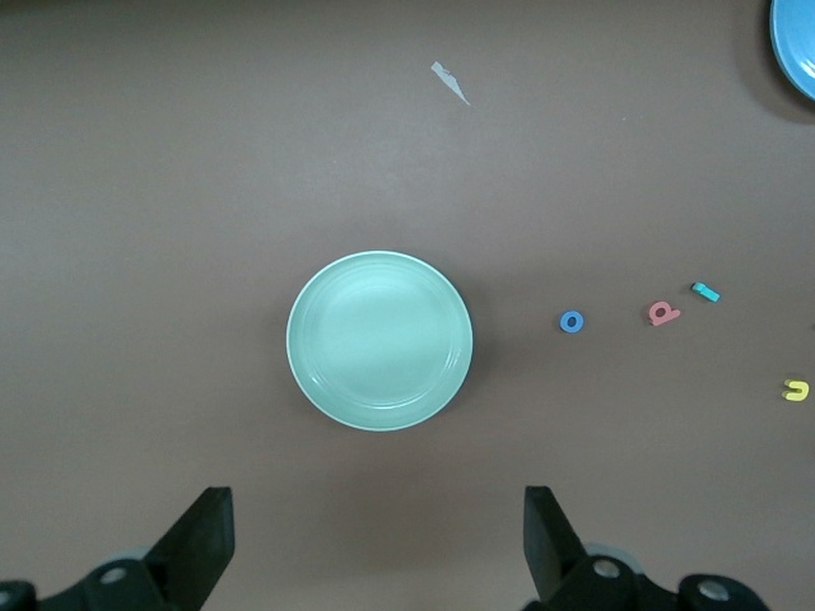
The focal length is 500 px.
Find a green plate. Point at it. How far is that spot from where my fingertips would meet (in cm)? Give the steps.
Where the fingertips would meet: at (380, 497), depth ≈ 16.4 cm
Green plate: at (380, 330), depth ≈ 54.3 cm
Ahead = object depth - fingertip depth = 54.3 - 16.4 = 37.9 cm
Right of the fingertips ≈ -2.4 cm
Down from the fingertips ≈ -4.1 cm
Straight-line distance = sqrt(ahead^2 + right^2 + down^2) = sqrt(37.9^2 + (-2.4)^2 + (-4.1)^2) = 38.2 cm
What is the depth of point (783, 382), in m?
0.566
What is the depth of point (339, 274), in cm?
52.4
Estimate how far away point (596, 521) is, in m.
0.595
